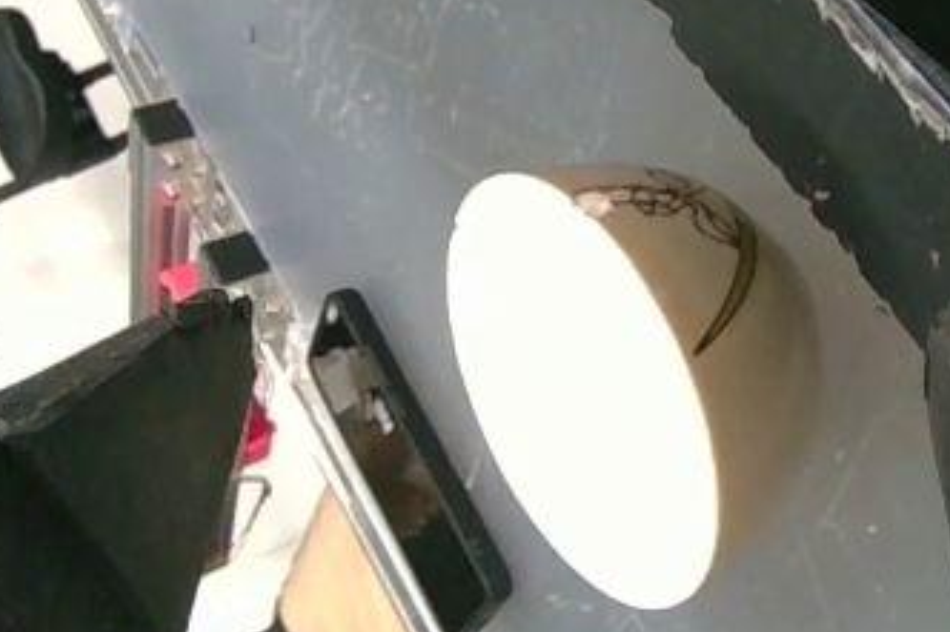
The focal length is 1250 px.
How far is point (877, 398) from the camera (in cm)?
32.2
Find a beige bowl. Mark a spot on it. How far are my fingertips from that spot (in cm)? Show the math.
Where the fingertips would meet: pixel (580, 317), depth ≈ 14.9 cm
Beige bowl: pixel (630, 307), depth ≈ 28.0 cm
Forward = object depth - fingertip depth = 28.0 - 14.9 = 13.1 cm
Right of the fingertips ≈ 0.4 cm
Down from the fingertips ≈ 1.3 cm
Distance = √(forward² + right² + down²) = √(13.1² + 0.4² + 1.3²) = 13.2 cm
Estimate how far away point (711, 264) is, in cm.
28.8
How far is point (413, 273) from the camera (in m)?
0.541
